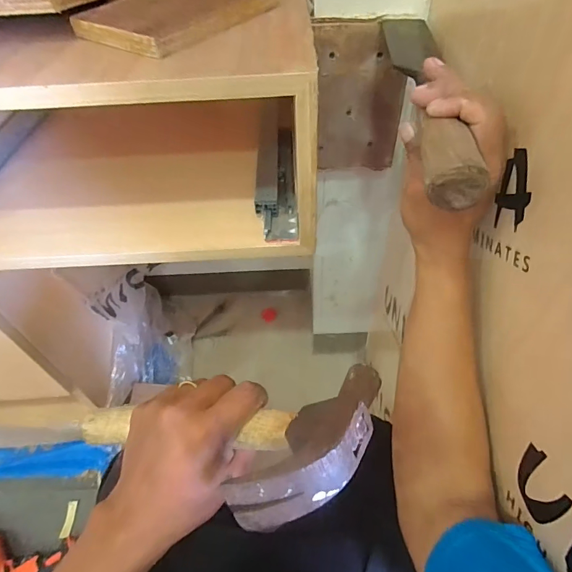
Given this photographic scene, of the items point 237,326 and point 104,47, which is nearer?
point 104,47

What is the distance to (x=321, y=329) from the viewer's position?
989mm

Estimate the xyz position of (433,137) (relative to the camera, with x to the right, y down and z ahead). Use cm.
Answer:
(10.3, -10.4, 26.7)

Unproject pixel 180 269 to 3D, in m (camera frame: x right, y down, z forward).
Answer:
(-0.275, -0.044, 1.027)

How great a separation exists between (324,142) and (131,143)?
30.4 cm

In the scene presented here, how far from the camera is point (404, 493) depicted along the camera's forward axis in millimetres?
361

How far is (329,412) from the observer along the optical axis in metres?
0.252

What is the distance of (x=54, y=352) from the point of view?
0.732m

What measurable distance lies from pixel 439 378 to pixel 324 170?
0.401 meters

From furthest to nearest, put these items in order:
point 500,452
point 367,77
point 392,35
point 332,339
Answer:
point 332,339, point 367,77, point 392,35, point 500,452

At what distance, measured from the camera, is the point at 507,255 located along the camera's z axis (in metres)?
0.310

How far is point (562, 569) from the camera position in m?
0.260

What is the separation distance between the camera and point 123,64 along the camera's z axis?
1.172 feet

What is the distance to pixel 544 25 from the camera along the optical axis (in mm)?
400

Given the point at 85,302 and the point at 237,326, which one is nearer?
the point at 85,302

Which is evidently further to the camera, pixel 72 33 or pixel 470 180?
pixel 72 33

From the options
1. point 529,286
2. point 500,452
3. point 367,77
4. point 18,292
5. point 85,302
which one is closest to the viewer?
point 529,286

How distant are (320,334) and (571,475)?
2.523 feet

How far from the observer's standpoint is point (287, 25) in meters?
0.401

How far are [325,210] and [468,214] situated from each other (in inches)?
16.10

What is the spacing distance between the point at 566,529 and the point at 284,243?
0.362m

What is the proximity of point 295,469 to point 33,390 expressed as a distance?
1249 mm

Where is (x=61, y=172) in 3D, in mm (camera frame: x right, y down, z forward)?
(-339, -173, 598)
